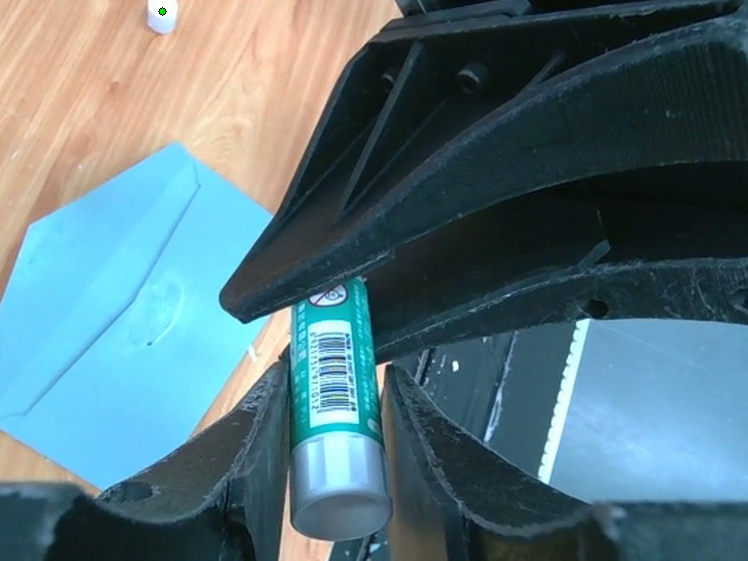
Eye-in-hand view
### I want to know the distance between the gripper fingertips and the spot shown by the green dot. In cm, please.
37.4 cm.

